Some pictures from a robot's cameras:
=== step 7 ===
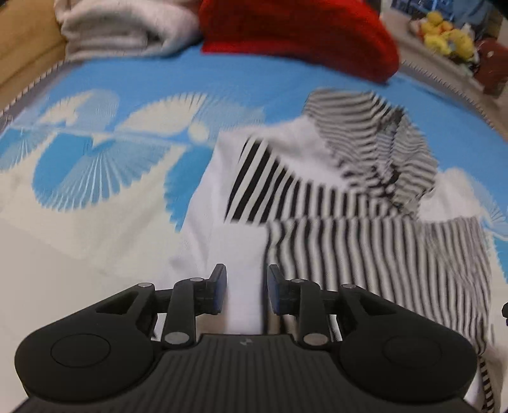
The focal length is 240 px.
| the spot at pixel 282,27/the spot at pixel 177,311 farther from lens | The spot at pixel 282,27 |
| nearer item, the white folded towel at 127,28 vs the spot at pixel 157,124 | The spot at pixel 157,124 |
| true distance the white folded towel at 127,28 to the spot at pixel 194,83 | 14.2 inches |
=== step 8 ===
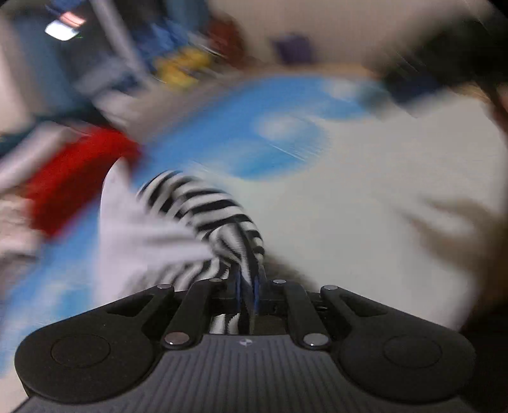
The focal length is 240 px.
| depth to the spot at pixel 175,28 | 56.0 inches |
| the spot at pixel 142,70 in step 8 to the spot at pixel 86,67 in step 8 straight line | 21.3 inches |
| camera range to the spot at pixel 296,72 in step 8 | 37.4 inches |
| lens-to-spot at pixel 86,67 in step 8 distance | 54.8 inches |
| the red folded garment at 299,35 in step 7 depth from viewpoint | 18.3 inches |
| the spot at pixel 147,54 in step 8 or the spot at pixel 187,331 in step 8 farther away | The spot at pixel 147,54 in step 8 |
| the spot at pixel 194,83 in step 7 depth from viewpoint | 16.8 inches |
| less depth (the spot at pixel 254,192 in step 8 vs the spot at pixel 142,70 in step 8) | The spot at pixel 254,192 in step 8 |
